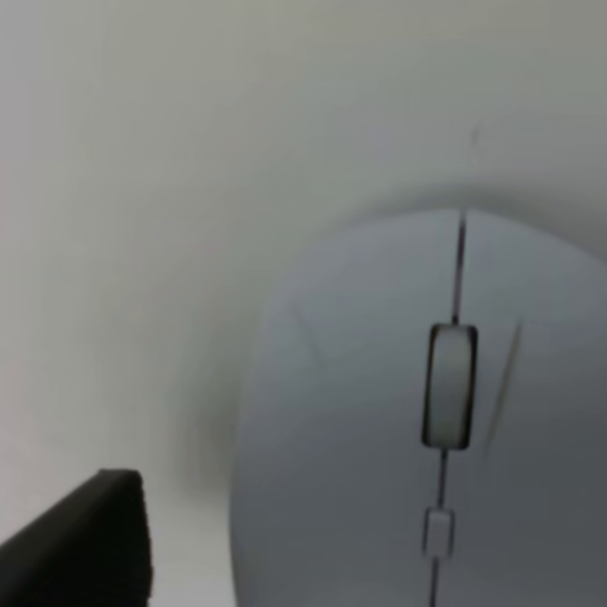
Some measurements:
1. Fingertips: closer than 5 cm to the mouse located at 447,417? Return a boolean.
True
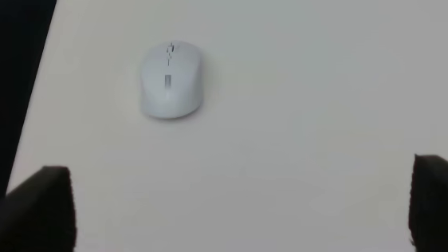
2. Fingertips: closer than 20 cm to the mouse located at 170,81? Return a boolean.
False
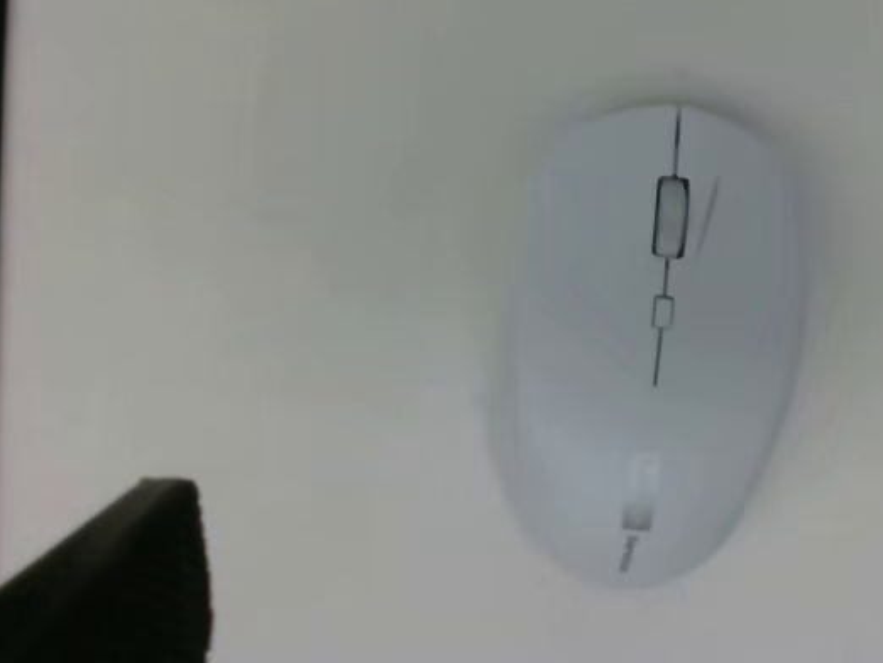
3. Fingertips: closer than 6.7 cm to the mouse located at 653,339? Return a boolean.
False
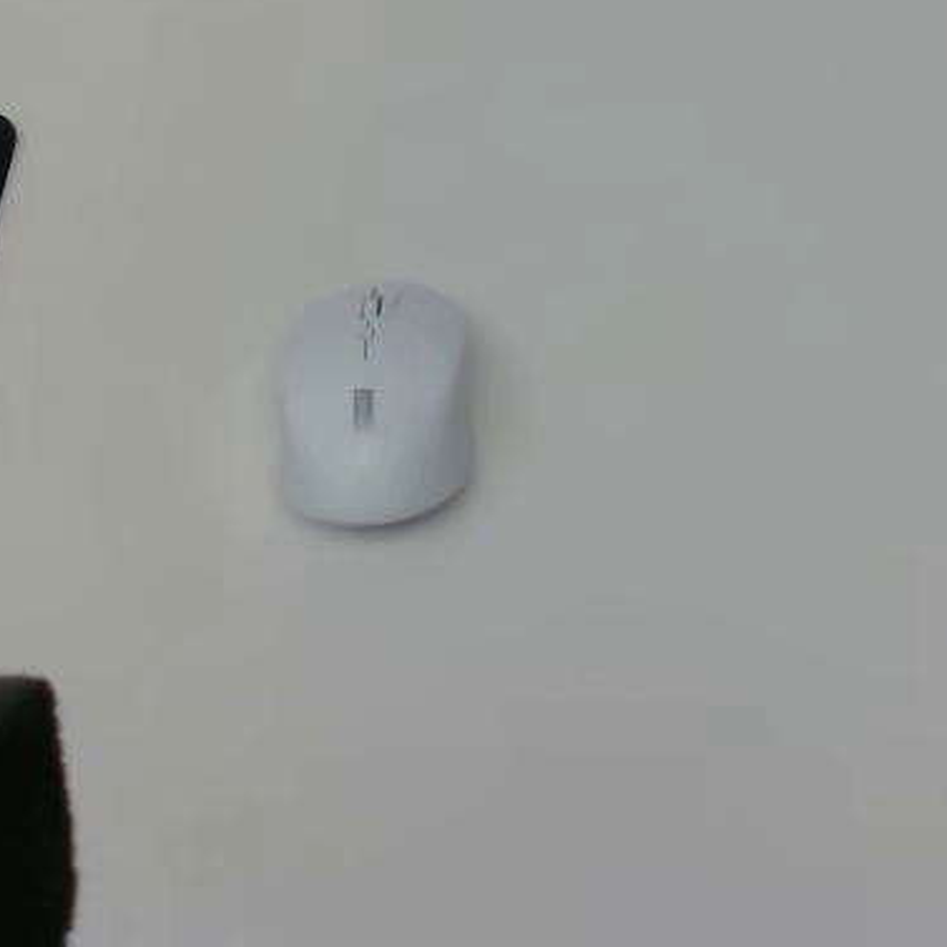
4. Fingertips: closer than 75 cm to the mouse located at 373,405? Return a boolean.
True
